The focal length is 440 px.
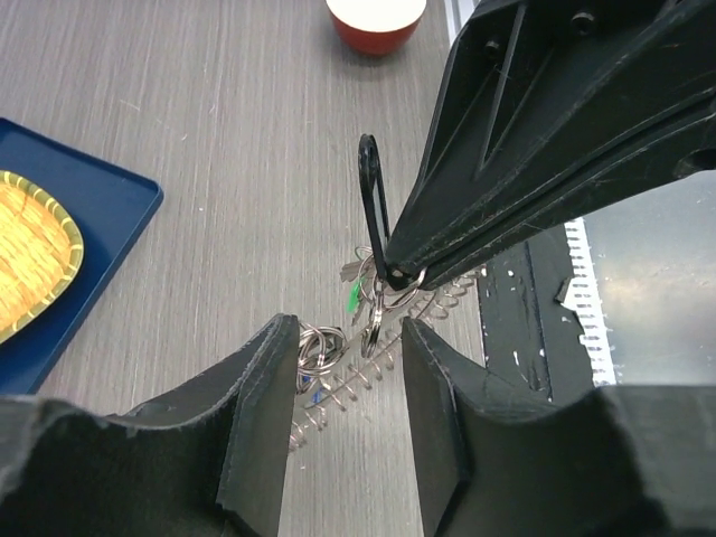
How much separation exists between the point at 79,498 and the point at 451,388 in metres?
0.06

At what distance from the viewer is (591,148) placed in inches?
3.92

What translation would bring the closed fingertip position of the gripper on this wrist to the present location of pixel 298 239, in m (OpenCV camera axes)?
(-0.061, -0.051, 0.313)

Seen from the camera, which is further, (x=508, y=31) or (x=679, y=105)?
(x=508, y=31)

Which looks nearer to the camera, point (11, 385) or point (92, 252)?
point (11, 385)

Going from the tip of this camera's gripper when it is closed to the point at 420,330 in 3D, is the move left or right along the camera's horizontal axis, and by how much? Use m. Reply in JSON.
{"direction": "right", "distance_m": 0.021}

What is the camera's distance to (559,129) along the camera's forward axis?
0.10 metres

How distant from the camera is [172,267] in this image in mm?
445

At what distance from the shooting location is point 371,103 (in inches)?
20.82

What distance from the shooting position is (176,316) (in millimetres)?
428

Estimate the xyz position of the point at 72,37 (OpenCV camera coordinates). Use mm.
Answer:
(-357, -290, 540)

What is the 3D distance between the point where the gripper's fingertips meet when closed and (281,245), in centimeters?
32.3

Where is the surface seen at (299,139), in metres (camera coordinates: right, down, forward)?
(-0.069, -0.151, 0.505)

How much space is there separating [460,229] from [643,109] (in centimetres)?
4.8

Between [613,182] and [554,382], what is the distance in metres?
0.36

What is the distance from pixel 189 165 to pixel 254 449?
1.520 ft

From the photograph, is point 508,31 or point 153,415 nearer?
point 153,415

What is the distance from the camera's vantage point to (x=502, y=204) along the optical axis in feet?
0.36

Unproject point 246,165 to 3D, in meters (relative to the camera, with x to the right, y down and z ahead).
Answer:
(-0.125, -0.118, 0.490)

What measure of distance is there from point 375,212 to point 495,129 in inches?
1.52

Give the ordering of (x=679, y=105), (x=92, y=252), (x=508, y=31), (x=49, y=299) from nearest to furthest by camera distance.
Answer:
(x=679, y=105), (x=508, y=31), (x=49, y=299), (x=92, y=252)

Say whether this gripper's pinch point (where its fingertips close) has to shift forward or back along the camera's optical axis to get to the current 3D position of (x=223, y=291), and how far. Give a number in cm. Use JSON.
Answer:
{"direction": "forward", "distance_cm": 29.0}

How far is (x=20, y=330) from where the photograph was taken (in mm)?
413

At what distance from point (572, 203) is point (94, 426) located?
110 millimetres

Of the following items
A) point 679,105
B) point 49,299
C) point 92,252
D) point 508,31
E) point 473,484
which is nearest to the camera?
point 473,484

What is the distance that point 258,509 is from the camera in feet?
0.29

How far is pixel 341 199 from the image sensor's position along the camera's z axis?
1.579 ft
